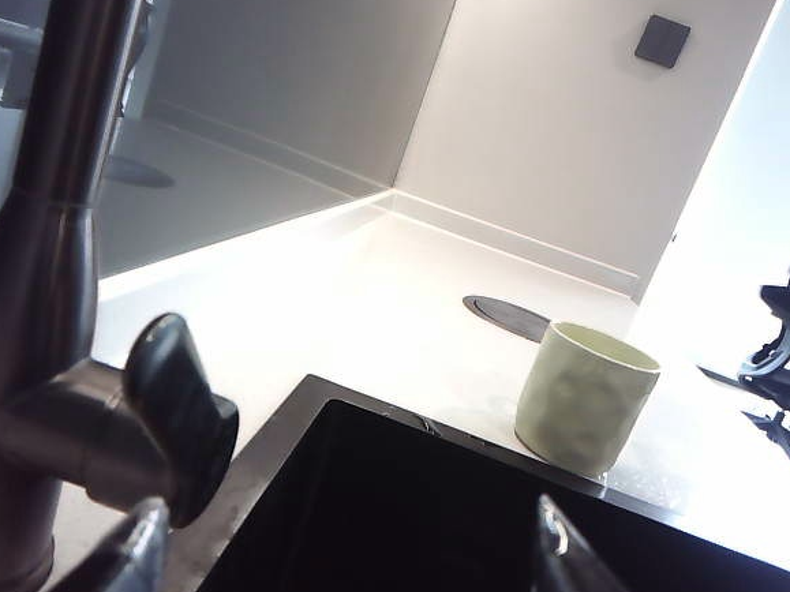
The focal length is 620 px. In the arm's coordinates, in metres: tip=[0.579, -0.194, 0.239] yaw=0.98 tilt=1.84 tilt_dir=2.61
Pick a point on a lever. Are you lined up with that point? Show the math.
Lever: pixel (180, 418)
Where the gripper would land if lowered vertically: below the image
Error right in the image: about -0.044 m
Error up in the image: about 0.060 m
Image right, in the arm's axes = (cos(yaw), sin(yaw)) = (cos(0.98), sin(0.98)) = (0.557, 0.830)
Image up, in the arm's axes = (-sin(yaw), cos(yaw)) = (-0.830, 0.557)
Move = error right * image right + error up * image up = -0.044 * (0.557, 0.830) + 0.060 * (-0.830, 0.557) = (-0.074, -0.003) m
Goal = tip + move = (0.579, -0.194) + (-0.074, -0.003) = (0.505, -0.197) m
Length of the move = sqrt((-0.074)^2 + (-0.003)^2) = 0.074 m
Lined up (within 0.02 m)? 0.074 >= 0.02, so no
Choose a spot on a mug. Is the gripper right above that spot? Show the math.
Mug: pixel (584, 394)
Where the gripper would land if lowered vertically: below the image
Error right in the image: about 0.162 m
Error up in the image: about 0.341 m
Image right, in the arm's axes = (cos(yaw), sin(yaw)) = (cos(0.98), sin(0.98)) = (0.557, 0.830)
Image up, in the arm's axes = (-sin(yaw), cos(yaw)) = (-0.830, 0.557)
Move = error right * image right + error up * image up = 0.162 * (0.557, 0.830) + 0.341 * (-0.830, 0.557) = (-0.193, 0.324) m
Goal = tip + move = (0.579, -0.194) + (-0.193, 0.324) = (0.386, 0.130) m
Length of the move = sqrt((-0.193)^2 + 0.324^2) = 0.377 m
Lined up (within 0.02 m)? 0.377 >= 0.02, so no
